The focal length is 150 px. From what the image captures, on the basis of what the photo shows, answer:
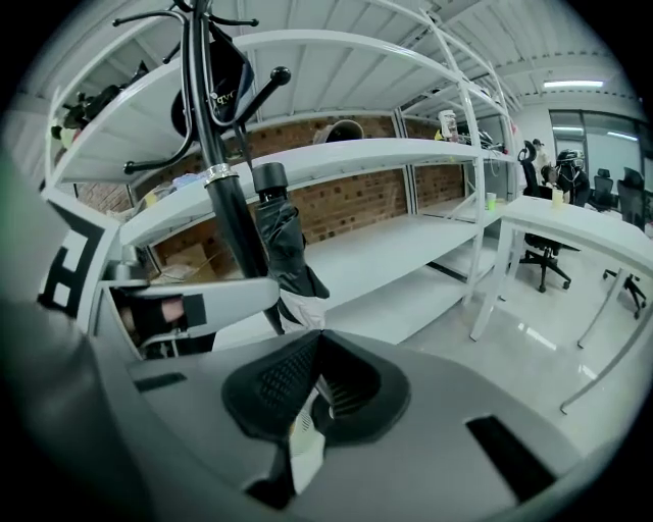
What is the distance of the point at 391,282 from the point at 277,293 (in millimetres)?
1127

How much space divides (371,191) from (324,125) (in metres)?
0.585

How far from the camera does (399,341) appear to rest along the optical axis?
0.709 metres

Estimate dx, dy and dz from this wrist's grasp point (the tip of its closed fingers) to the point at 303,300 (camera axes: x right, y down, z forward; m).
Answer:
(-0.026, 0.007, 0.105)

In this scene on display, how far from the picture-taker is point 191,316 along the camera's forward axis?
65 millimetres

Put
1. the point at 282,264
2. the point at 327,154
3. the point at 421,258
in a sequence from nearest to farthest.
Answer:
the point at 282,264
the point at 327,154
the point at 421,258

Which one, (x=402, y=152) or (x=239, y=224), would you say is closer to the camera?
(x=239, y=224)

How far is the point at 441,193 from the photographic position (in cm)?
134.9

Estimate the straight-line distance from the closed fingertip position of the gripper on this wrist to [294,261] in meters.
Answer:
0.105

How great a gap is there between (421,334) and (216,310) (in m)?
1.104

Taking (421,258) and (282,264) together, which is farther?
(421,258)

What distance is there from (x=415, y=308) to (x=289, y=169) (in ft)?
3.185

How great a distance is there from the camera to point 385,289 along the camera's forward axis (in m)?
1.068

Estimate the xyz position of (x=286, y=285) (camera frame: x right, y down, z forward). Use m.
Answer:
(-0.054, 0.038, 0.200)

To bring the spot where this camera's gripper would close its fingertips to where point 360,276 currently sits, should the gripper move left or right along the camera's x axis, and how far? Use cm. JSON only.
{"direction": "right", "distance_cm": 13.6}

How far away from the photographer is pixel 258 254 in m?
0.228

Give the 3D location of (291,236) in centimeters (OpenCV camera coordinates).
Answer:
(-4.2, -2.5, 17.6)

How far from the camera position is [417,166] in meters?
1.168

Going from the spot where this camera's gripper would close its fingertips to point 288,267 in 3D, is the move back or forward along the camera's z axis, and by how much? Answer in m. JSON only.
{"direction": "forward", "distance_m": 0.088}

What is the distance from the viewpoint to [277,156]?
315 mm

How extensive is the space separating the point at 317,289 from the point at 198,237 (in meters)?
1.052

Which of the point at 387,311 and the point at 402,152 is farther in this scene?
the point at 387,311

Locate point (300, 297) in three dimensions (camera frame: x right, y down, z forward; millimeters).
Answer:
(-37, 55, 208)

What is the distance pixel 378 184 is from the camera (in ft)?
3.645

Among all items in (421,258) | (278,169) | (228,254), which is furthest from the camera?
(228,254)

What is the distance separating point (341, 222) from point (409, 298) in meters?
0.715

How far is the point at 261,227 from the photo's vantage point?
0.178 metres
